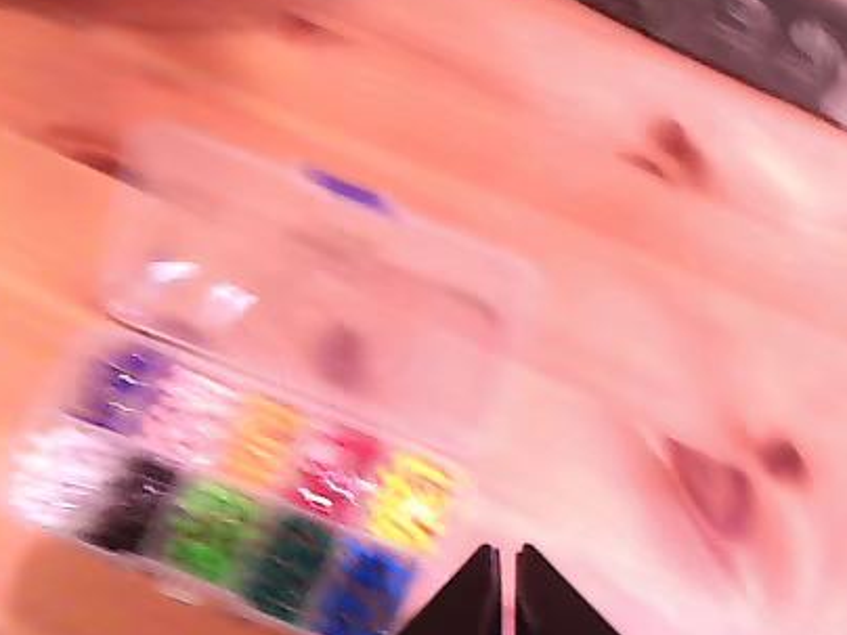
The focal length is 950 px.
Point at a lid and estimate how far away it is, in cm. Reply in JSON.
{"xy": [374, 313], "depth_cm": 32.1}
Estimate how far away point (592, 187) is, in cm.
34.7
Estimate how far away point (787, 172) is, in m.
0.355
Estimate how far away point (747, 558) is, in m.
0.300
